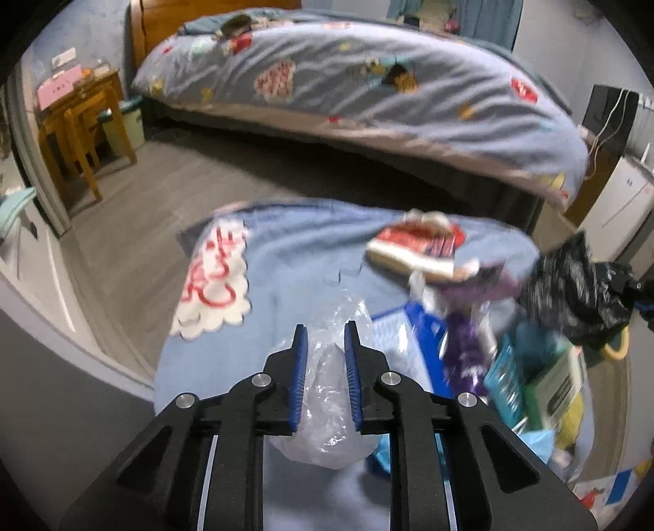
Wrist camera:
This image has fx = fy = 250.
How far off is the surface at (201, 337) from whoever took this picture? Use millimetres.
201mm
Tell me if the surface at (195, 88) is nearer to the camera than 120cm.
yes
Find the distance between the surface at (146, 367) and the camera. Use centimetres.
37.4cm
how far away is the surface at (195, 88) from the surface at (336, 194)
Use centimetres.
75.8cm
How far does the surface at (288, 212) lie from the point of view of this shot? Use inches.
11.7in
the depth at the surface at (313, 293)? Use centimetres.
24.8cm
